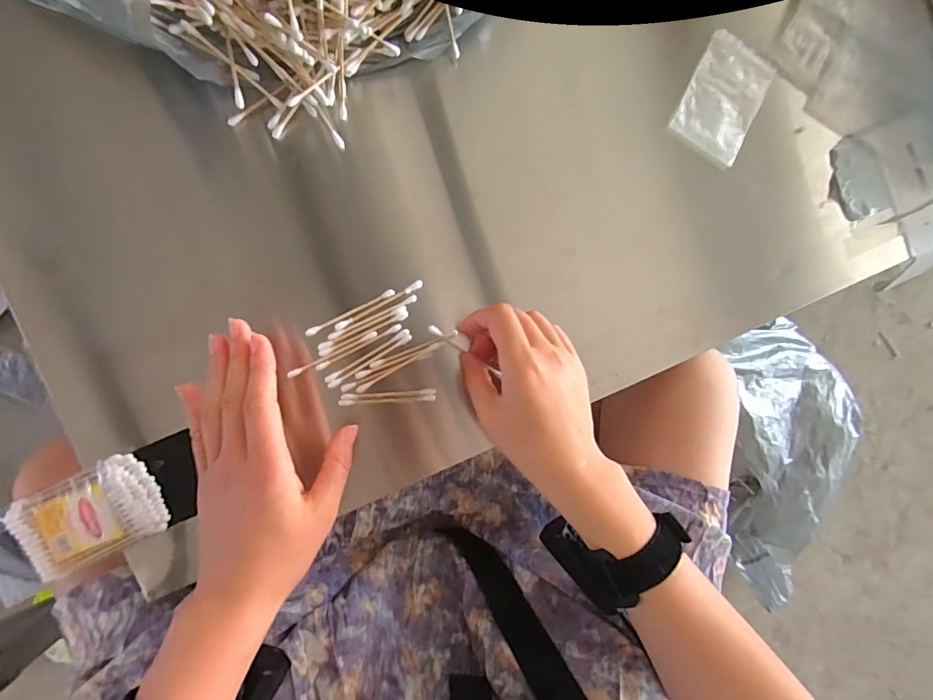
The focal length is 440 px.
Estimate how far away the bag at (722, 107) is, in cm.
37.7
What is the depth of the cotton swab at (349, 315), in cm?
33.2
